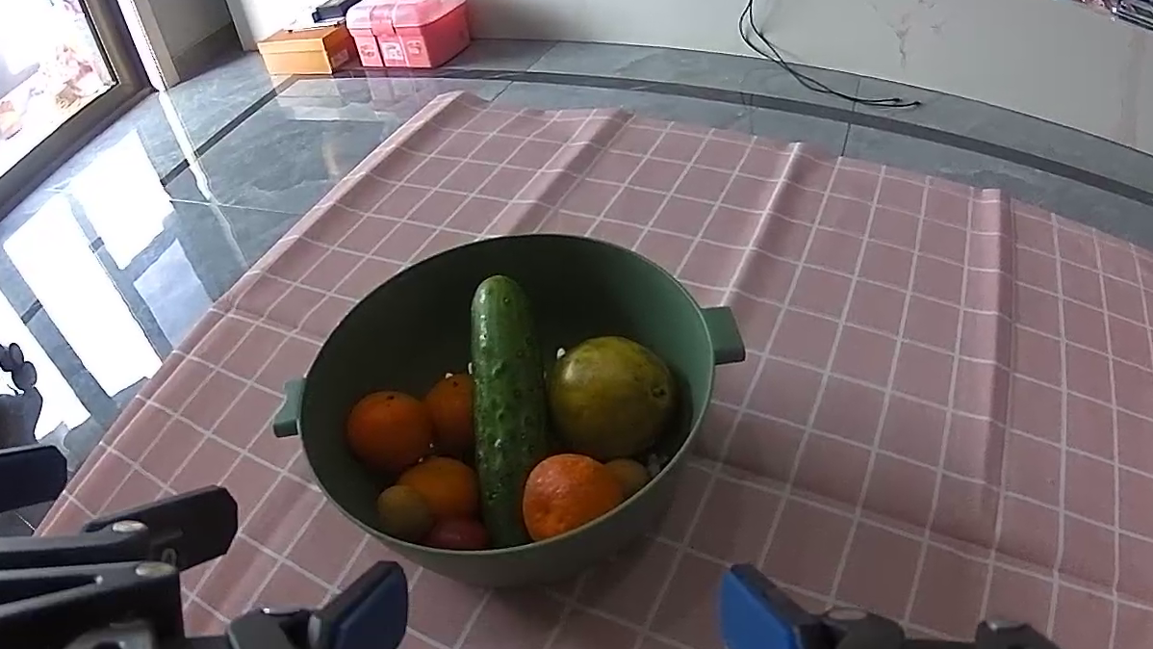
Query: Which way should the green bowl at [403, 336] be pushed to move it toward the middle of the photo, right or left?
Result: right
Query: Counting pixel columns from the left edge, does the green bowl at [403, 336] come before the middle column?
Result: yes
Query: If y increases upward from the bottom of the image, is the y of the small orange at [569, 488] minus the y of the cucumber negative or positive?
Result: negative
